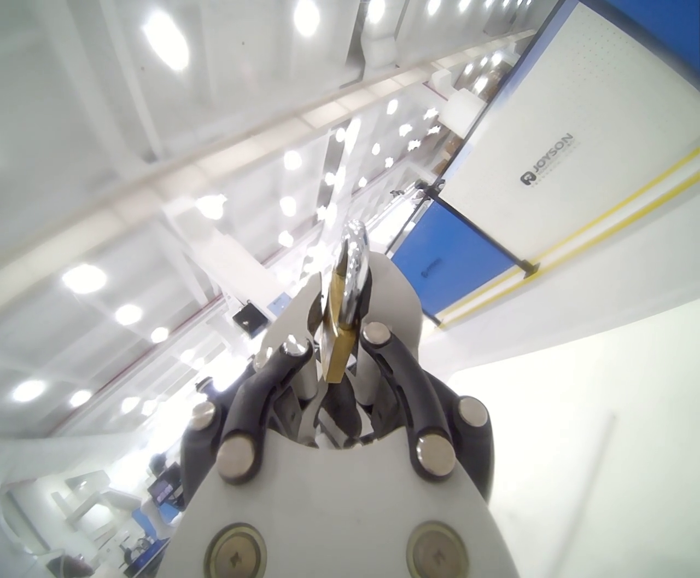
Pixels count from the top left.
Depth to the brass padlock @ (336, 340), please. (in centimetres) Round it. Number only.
12
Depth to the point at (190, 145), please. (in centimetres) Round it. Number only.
412
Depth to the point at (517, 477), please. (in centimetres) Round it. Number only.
35
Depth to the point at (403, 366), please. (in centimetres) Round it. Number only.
9
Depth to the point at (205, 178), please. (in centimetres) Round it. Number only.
421
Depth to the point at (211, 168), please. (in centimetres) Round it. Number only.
428
